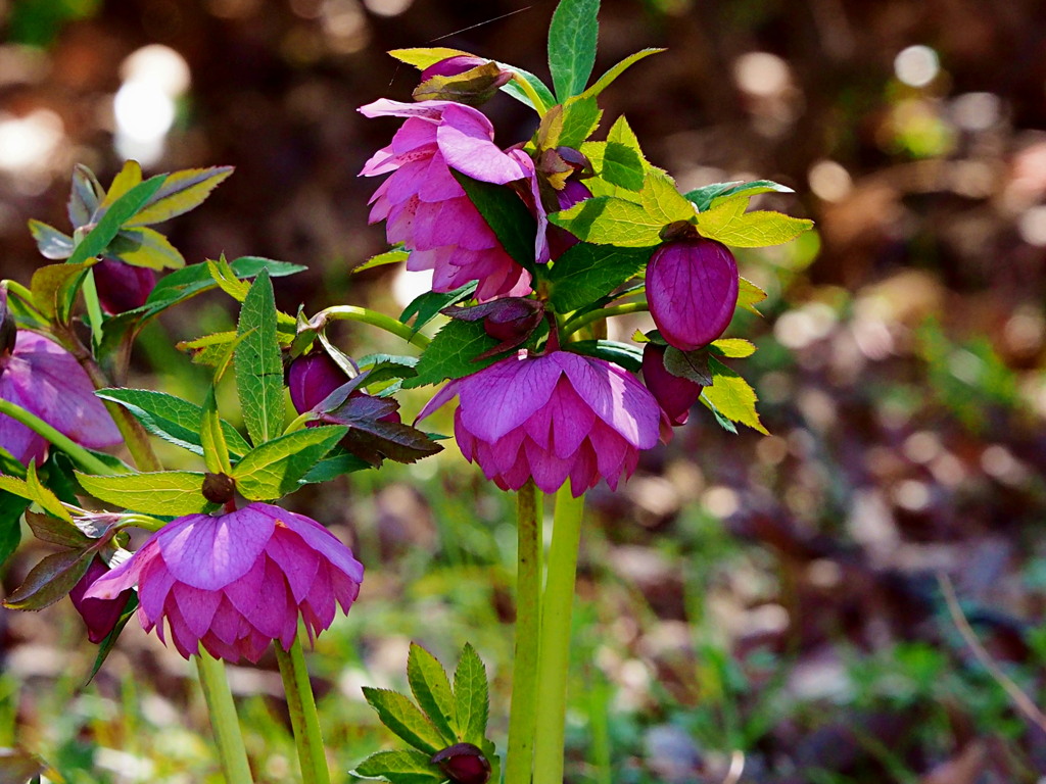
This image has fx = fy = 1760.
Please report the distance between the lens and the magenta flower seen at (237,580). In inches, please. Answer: Estimated at 14.9 inches.
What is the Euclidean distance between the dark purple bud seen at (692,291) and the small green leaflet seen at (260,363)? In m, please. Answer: Looks like 0.098 meters.
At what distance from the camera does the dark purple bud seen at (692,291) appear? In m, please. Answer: Roughly 0.385 meters from the viewpoint.
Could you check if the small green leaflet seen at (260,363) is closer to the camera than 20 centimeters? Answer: No
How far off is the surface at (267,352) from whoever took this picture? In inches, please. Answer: It's roughly 15.7 inches from the lens.
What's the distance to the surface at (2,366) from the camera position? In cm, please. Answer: The surface at (2,366) sits about 44.6 centimeters away.
